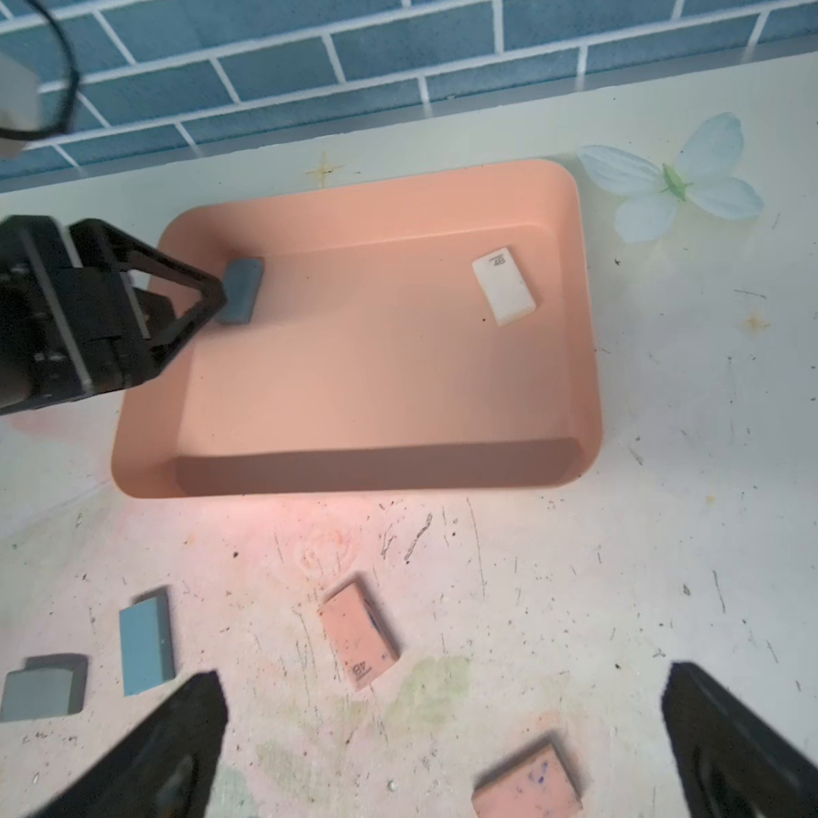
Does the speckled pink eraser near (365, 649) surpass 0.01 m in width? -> yes
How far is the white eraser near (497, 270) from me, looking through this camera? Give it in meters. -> 0.298 m
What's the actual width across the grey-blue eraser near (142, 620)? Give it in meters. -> 0.029 m
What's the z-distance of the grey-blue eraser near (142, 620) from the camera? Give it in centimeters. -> 26.7 cm
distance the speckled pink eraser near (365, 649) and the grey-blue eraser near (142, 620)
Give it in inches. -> 5.3 in
